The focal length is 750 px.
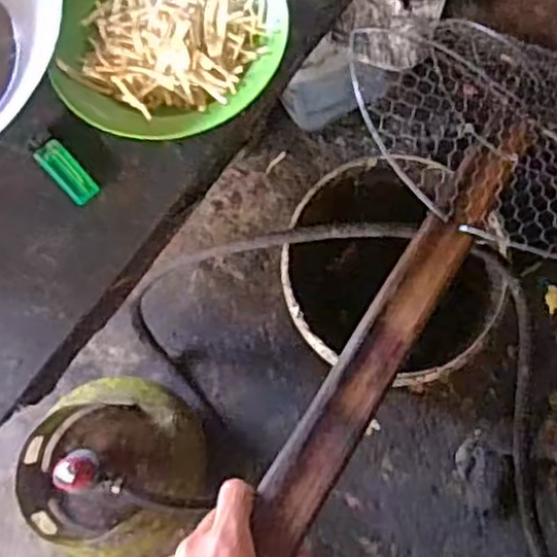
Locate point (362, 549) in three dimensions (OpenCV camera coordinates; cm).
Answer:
(15.5, 47.5, 141.8)

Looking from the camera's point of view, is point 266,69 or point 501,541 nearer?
point 266,69

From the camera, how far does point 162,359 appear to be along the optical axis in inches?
58.66

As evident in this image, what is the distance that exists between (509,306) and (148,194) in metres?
0.61

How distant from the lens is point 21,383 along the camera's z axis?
0.65 m

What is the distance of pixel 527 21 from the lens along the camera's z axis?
52.01 inches

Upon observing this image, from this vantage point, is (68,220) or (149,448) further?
(149,448)

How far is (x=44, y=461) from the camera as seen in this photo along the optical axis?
1196 mm

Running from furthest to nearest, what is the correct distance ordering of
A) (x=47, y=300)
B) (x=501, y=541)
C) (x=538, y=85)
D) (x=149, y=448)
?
(x=501, y=541) → (x=149, y=448) → (x=47, y=300) → (x=538, y=85)

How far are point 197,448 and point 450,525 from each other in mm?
478

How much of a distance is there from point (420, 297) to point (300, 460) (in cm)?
14.1

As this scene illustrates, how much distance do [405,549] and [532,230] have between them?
0.99 meters

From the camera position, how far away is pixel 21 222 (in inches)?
26.53

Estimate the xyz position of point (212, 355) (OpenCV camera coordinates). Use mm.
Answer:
(-124, 143, 1502)

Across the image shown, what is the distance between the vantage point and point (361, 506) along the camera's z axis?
142.5 centimetres

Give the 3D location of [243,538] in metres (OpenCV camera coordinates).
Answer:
(-0.019, 0.154, 0.485)

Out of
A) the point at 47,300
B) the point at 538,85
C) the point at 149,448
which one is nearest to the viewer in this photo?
the point at 538,85

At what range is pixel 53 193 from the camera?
67.3 centimetres

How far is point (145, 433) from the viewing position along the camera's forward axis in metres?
1.22

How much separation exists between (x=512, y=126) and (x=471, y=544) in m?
1.01

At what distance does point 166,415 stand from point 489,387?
58.2 centimetres

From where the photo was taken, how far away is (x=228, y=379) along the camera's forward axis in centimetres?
149.3
